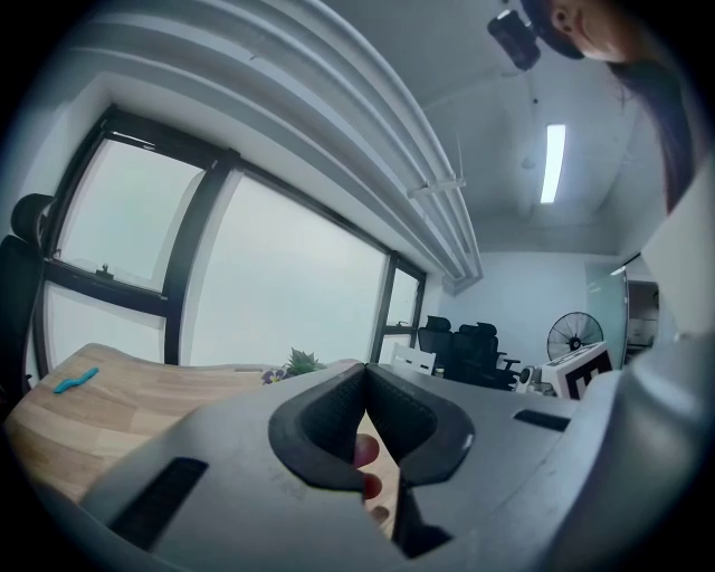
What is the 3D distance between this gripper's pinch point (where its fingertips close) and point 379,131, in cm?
104.3

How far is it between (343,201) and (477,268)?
239.4cm

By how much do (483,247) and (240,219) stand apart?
3637 mm

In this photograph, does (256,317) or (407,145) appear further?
(256,317)

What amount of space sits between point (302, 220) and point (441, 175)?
1004 millimetres

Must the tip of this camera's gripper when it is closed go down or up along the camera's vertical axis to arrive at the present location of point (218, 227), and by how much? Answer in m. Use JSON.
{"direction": "up", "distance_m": 0.379}

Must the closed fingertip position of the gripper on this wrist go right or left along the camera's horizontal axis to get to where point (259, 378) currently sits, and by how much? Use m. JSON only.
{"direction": "left", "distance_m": 0.408}

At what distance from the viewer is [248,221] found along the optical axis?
2.943 feet

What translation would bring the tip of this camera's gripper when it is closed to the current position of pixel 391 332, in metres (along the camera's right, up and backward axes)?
(0.369, -0.517, -1.818)

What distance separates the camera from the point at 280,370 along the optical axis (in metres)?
0.42

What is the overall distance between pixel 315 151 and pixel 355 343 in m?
1.60

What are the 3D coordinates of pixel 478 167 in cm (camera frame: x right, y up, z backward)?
(166.0, 164.0, -177.6)

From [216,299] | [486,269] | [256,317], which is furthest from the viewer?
[486,269]

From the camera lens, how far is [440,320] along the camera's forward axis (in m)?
1.83

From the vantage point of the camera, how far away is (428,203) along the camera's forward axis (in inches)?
47.74

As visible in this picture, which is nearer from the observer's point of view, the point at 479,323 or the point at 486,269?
the point at 479,323

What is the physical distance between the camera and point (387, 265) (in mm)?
1833

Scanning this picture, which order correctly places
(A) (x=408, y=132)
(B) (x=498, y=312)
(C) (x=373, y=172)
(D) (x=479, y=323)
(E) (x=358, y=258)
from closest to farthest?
(A) (x=408, y=132) → (C) (x=373, y=172) → (E) (x=358, y=258) → (D) (x=479, y=323) → (B) (x=498, y=312)

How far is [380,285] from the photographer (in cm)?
182.9

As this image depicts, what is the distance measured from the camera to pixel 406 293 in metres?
2.19

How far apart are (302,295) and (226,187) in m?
0.86

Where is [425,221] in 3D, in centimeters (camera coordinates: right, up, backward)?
(63.3, 60.7, -151.8)

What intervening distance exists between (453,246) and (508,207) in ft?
6.07

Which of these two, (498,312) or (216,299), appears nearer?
(216,299)

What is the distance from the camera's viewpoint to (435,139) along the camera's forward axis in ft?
2.25

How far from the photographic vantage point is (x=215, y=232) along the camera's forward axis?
2.487ft

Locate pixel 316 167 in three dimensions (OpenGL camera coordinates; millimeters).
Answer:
(-239, 654, -812)
